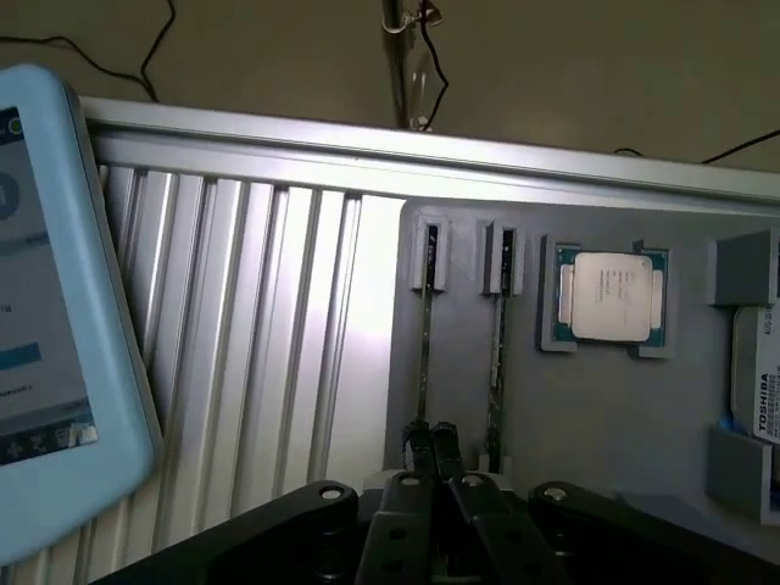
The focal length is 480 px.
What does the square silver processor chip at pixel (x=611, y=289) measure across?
around 3.9 centimetres
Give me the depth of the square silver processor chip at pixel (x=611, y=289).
around 22.8 centimetres
